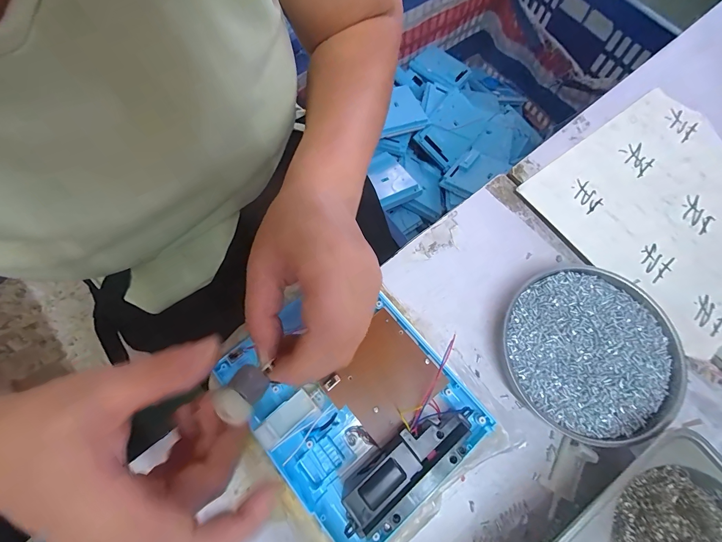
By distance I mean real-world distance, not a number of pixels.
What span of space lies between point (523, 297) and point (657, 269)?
0.133m

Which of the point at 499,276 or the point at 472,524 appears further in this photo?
the point at 499,276

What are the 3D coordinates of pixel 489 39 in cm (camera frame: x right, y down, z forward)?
(43.5, -78.4, 112.7)

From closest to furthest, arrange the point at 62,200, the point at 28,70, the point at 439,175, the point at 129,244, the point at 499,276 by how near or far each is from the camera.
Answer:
the point at 28,70 < the point at 62,200 < the point at 129,244 < the point at 499,276 < the point at 439,175

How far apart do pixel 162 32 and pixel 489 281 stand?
0.953ft

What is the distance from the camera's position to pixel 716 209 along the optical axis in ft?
1.053

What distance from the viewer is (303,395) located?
0.785 ft

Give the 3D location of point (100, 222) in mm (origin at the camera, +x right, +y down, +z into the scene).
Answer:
(-158, -29, 202)

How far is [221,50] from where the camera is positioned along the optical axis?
18.4 centimetres

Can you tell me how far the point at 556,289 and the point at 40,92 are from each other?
0.355m

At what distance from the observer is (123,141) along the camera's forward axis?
0.181 metres

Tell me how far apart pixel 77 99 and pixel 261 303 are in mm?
133

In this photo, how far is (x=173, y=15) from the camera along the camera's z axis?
16.5 cm

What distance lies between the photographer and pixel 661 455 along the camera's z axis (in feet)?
0.755

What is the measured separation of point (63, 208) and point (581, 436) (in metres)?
0.372

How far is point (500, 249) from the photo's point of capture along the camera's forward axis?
31.9 cm

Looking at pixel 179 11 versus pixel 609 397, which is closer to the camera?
pixel 179 11

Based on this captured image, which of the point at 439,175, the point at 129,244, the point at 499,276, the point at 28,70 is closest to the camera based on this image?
the point at 28,70

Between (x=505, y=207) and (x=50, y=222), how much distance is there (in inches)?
13.83

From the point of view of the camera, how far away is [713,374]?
27.9 centimetres

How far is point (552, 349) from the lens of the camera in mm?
273

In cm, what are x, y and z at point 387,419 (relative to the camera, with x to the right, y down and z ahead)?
(1.8, 10.5, 23.6)

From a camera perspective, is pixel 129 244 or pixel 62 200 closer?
pixel 62 200
